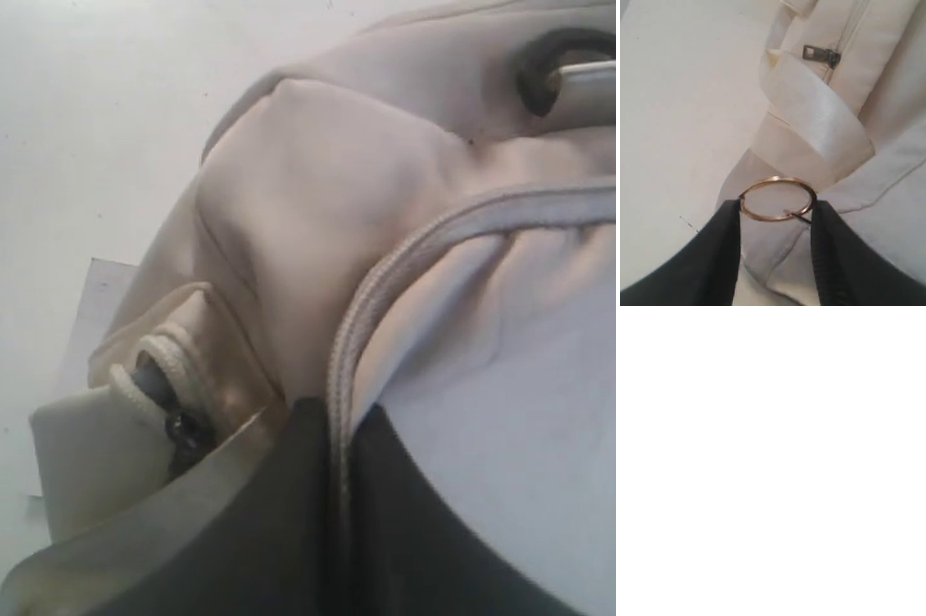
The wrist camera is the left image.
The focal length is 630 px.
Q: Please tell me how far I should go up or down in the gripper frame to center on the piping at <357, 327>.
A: up 22 millimeters
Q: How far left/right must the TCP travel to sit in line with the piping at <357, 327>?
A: right 4 millimeters
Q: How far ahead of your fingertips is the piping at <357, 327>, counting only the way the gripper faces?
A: 6 millimeters
